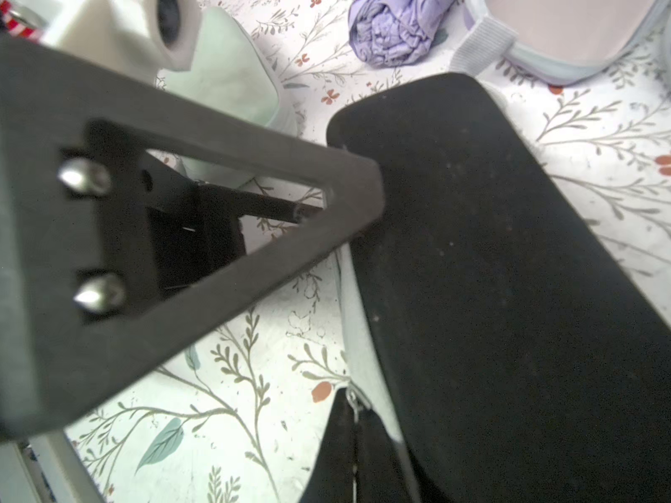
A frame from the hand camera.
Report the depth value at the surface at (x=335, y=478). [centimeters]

6.1 cm

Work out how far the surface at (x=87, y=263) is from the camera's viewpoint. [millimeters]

54 mm

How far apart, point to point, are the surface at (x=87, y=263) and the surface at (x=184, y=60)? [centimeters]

9.7 cm

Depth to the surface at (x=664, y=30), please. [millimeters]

117 mm

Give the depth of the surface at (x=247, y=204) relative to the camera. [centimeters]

14.0 cm

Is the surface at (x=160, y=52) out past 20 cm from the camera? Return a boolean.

false

